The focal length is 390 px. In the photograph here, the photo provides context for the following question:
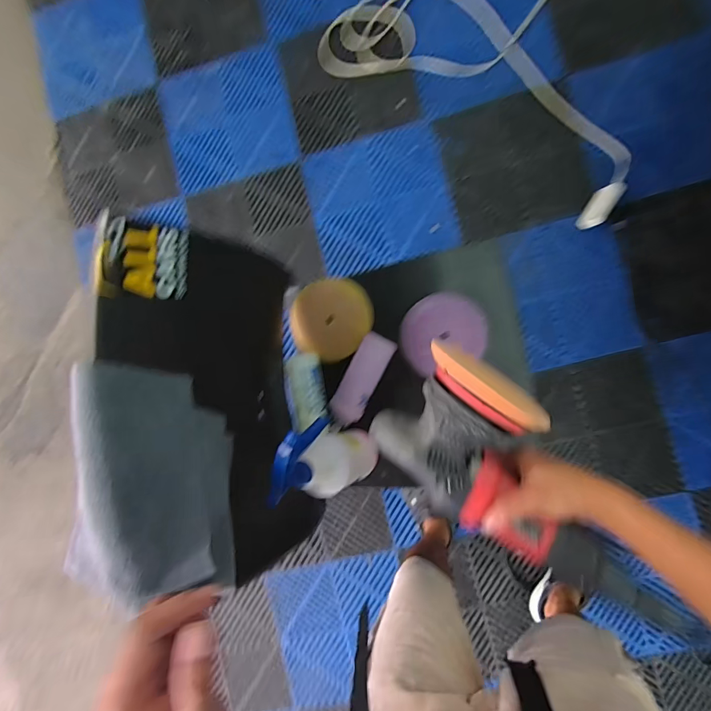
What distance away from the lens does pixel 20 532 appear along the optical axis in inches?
53.92

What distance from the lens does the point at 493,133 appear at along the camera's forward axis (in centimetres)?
111.0

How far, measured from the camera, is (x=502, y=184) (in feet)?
3.76

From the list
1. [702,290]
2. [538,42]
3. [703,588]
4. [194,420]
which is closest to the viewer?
[703,588]

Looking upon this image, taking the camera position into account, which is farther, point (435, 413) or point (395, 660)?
point (395, 660)

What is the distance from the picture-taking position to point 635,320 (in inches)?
42.35

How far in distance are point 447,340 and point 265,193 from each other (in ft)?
2.73

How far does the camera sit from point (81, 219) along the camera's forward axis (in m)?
1.24

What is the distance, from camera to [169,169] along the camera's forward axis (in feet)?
4.07

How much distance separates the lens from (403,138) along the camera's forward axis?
3.707 feet

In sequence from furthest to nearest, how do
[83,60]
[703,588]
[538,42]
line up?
[83,60]
[538,42]
[703,588]

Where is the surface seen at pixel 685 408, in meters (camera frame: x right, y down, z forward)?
(0.862, 0.138, 1.022)

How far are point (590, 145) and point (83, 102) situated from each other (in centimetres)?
154.9

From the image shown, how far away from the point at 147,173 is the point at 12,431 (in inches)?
37.95

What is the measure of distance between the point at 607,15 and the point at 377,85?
656 millimetres

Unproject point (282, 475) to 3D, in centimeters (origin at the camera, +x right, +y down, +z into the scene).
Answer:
(-8.1, 13.4, 43.7)

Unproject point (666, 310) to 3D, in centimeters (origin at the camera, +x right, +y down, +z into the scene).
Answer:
(83.1, -12.1, 104.4)

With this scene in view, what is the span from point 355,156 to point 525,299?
0.64 meters

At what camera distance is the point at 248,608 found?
1.15 metres

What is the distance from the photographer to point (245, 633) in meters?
1.16

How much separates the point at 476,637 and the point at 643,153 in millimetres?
1384

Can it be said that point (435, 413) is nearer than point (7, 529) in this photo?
Yes
